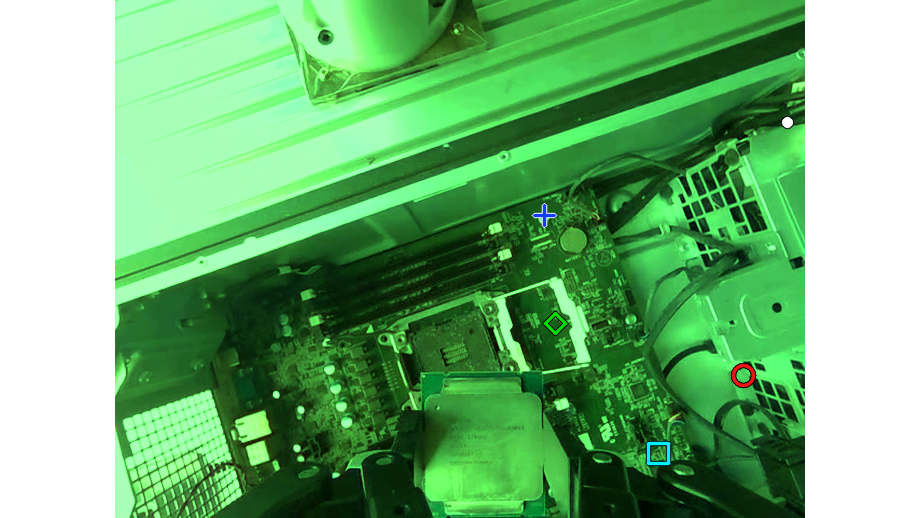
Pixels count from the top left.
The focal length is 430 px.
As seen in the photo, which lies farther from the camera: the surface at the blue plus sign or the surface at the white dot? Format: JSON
{"result": "surface at the blue plus sign"}
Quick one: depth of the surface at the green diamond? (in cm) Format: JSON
{"result_cm": 32.4}
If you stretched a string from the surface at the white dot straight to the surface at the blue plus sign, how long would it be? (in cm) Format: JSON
{"result_cm": 15.6}
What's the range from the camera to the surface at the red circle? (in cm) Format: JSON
{"result_cm": 32.9}
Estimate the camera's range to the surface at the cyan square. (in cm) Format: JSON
{"result_cm": 31.5}
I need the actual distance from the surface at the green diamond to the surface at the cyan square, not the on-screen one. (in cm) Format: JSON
{"result_cm": 12.2}
